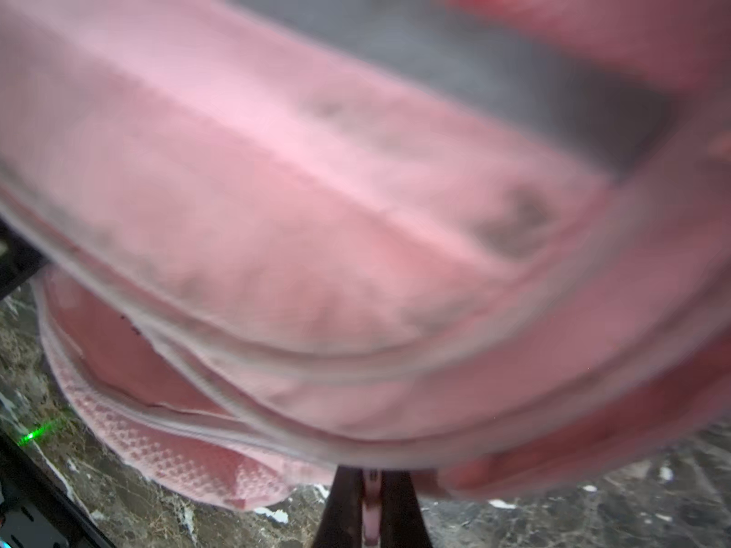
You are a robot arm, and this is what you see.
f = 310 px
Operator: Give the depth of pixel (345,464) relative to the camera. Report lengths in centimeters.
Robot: 7.7
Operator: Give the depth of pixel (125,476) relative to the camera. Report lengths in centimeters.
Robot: 22.1
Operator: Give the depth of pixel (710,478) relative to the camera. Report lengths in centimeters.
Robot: 12.1
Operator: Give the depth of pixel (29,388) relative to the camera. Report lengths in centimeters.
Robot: 23.5
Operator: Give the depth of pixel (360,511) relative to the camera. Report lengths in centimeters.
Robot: 6.3
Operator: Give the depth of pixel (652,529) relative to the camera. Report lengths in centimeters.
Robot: 12.9
